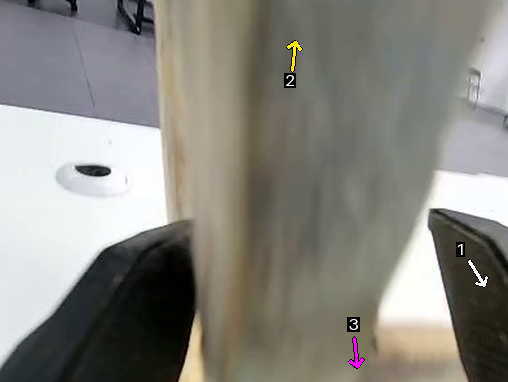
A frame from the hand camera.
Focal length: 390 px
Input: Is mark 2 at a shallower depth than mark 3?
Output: yes
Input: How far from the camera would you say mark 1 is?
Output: 0.064 metres
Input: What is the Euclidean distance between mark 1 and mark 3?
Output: 0.033 metres
